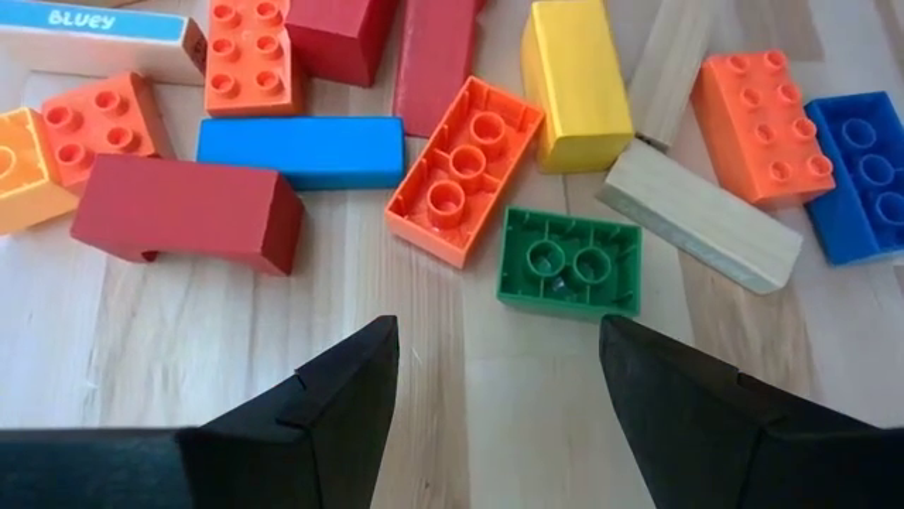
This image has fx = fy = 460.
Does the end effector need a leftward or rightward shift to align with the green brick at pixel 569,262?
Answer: right
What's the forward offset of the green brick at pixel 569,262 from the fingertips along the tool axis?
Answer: 5.0 cm
